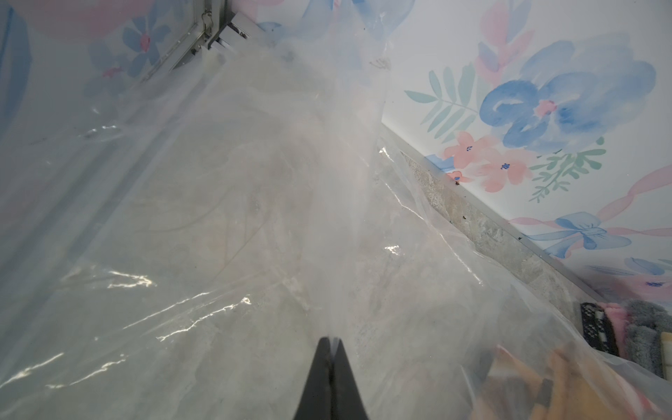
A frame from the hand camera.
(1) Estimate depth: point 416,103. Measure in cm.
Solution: Approximately 33 cm.
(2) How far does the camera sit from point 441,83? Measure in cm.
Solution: Maybe 30 cm.
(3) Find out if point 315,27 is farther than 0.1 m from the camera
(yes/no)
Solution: yes
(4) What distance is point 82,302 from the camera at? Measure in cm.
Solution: It's 16 cm away.
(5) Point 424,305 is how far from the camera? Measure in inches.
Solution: Estimated at 12 in.
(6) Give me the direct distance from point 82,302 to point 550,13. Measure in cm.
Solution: I'd say 45 cm.
